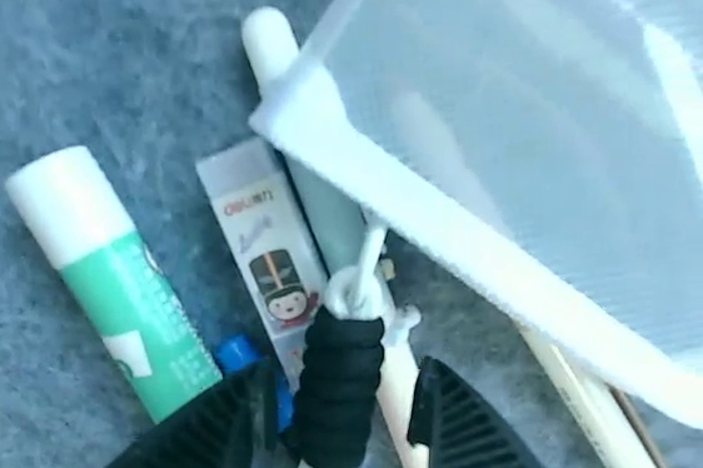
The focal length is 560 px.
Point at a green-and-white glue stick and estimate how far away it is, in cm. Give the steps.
Location: (116, 282)
Endpoints: (78, 302), (151, 257)
Size in the image = √((151 - 78)² + (302 - 257)²) = 86 px
True size ≈ 1.8 cm
Depth = focal length × true size / size in the image = 560 × 1.8 / 86 = 11.7 cm
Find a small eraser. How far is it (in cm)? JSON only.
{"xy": [265, 263], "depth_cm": 12.2}
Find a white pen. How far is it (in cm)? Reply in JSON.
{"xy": [603, 431], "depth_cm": 13.7}
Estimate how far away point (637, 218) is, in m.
0.13
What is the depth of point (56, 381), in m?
0.14
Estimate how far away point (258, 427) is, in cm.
11.2
